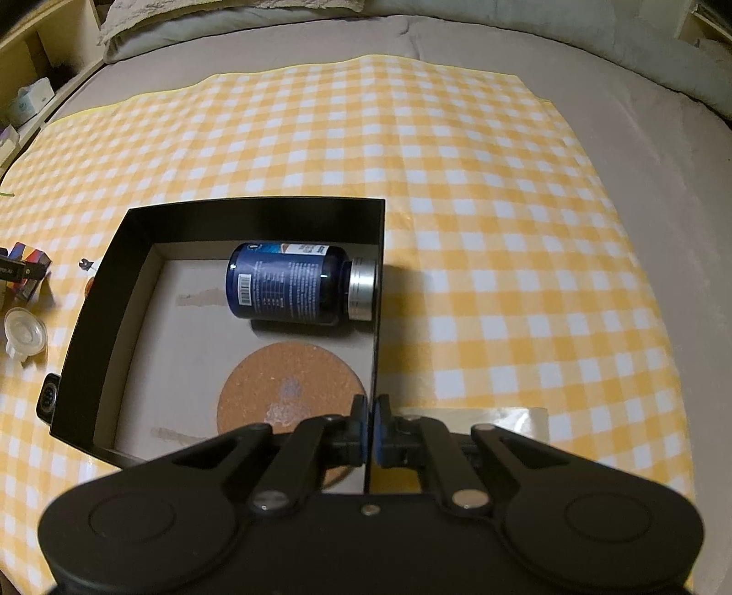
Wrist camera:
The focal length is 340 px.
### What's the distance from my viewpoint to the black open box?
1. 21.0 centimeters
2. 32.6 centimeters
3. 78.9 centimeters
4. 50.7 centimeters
1

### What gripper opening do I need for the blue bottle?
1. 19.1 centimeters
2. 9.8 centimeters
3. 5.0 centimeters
3

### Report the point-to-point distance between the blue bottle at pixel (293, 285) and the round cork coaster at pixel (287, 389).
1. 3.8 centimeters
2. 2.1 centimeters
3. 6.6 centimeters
3

